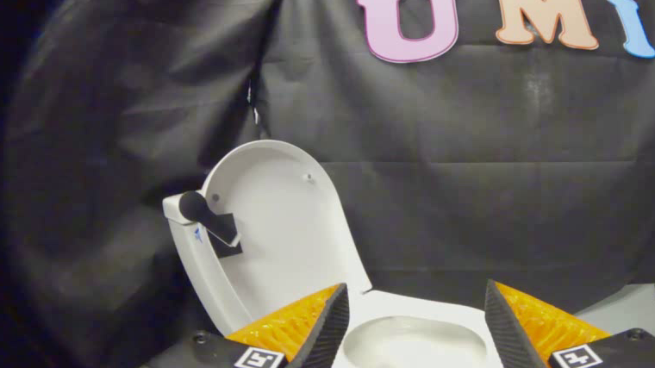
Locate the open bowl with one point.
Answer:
(414,353)

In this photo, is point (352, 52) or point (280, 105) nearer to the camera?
point (352, 52)

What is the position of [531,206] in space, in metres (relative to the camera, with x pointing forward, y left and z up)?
(0.587, -0.516, -0.071)

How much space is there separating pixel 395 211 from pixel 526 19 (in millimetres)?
724

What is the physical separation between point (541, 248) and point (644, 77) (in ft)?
2.271

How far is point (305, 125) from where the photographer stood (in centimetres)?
82.9

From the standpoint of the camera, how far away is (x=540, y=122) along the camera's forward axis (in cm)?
54.2

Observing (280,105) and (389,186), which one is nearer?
(389,186)

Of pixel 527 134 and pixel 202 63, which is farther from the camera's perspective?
pixel 202 63

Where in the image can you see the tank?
[197, 264]

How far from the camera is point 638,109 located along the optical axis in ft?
1.266

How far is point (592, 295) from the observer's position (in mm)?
538

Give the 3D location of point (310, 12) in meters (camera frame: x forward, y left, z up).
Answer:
(0.775, 0.111, 0.632)

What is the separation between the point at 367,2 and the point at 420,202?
70.3 cm

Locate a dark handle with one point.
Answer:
(206, 216)

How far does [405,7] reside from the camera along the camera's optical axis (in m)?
0.633

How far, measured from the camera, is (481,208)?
0.649 metres

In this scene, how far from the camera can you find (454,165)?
2.172ft

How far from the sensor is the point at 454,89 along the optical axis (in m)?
0.627

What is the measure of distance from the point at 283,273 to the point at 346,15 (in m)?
0.814
